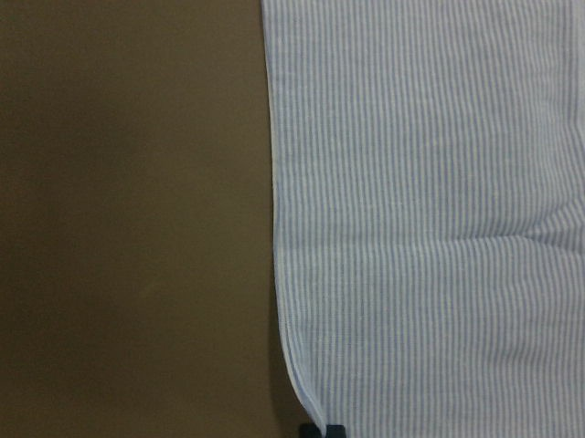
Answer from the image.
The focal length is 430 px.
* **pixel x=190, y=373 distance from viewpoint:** 160 mm
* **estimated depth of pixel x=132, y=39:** 170 mm
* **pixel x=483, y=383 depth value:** 171 mm
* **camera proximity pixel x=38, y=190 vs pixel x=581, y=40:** Pixel x=38, y=190
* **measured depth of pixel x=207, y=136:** 169 mm
